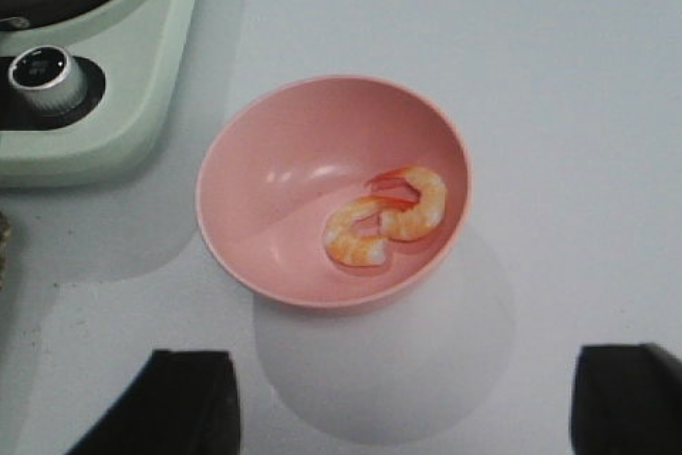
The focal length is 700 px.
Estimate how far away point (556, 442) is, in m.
0.327
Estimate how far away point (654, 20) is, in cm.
46.5
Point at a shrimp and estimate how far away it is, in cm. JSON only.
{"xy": [399, 225], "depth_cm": 36.6}
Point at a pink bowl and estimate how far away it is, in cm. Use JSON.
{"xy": [299, 154], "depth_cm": 38.5}
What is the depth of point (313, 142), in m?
0.386
